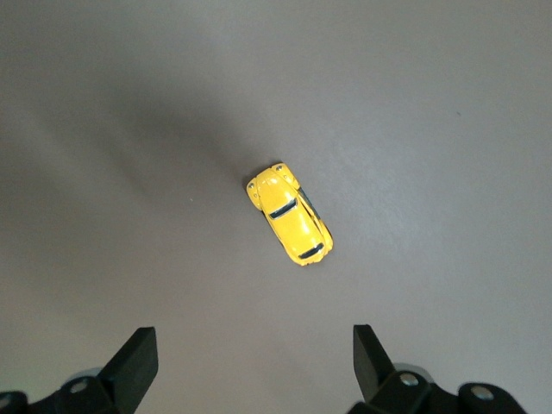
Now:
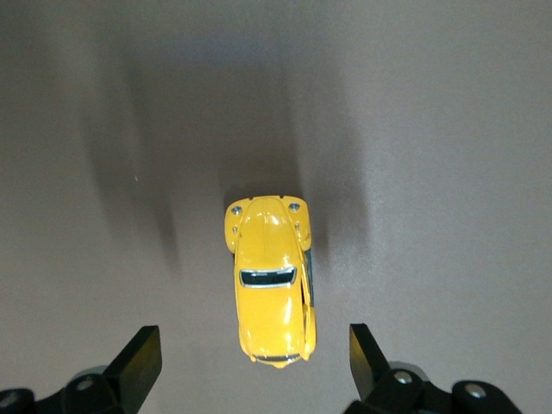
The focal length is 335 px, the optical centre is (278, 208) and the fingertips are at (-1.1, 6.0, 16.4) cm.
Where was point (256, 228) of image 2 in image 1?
[265, 189]
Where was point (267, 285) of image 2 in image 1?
[285, 212]
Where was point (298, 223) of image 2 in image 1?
[285, 174]
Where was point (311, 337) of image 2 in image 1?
[326, 233]
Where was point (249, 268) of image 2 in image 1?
[272, 210]
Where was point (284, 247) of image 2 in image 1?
[284, 190]
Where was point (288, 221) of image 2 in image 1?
[280, 177]
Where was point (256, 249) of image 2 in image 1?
[271, 199]
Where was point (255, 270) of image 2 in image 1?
[275, 209]
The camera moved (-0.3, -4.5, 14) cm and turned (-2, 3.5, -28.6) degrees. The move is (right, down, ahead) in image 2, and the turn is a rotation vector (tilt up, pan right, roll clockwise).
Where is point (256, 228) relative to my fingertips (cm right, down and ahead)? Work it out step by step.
Match in image 1: (265, 189)
Lens distortion: small
Corrected for the turn = (265, 189) rotated by (2, -3.5, 28.6) degrees = (259, 169)
Parallax in y = 169 - 228 = -59 px
Pixels from centre = 169 - 208 = -39 px
Depth = (focal length × move down - pixels from centre × move ahead) / parallax = (335 × (-4.5) - (-39) × 14) / (-59) = (-1507.5 - (-546)) / (-59) = -961.5 / (-59) = 16.3 cm
Right of the camera = (x - centre x) × depth / focal length = (256 - 278) × 16.3 / 335 = -1.1 cm
Down from the camera = (y - centre y) × depth / focal length = (228 - 208) × 16.3 / 335 = 1.0 cm
Offset = (right, down, depth) - fingertips = (-1.1, 1.0, 16.3) - (-1.1, 6.0, 16.4) = (0.0, -5.0, -0.1) cm
Is that point where the fingertips would close? no
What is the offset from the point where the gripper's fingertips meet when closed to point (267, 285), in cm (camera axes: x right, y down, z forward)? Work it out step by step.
Match in image 1: (285, 212)
Lens distortion: small
Corrected for the turn = (285, 212) rotated by (2, -3.5, 28.6) degrees = (265, 199)
Parallax in y = 199 - 285 = -86 px
Pixels from centre = 199 - 208 = -9 px
Depth = (focal length × move down - pixels from centre × move ahead) / parallax = (335 × (-4.5) - (-9) × 14) / (-86) = (-1507.5 - (-126)) / (-86) = -1381.5 / (-86) = 16.1 cm
Right of the camera = (x - centre x) × depth / focal length = (267 - 278) × 16.1 / 335 = -0.5 cm
Down from the camera = (y - centre y) × depth / focal length = (285 - 208) × 16.1 / 335 = 3.7 cm
Offset = (right, down, depth) - fingertips = (-0.5, 3.7, 16.1) - (-1.1, 6.0, 16.4) = (0.6, -2.3, -0.3) cm
Is that point where the fingertips would close? no
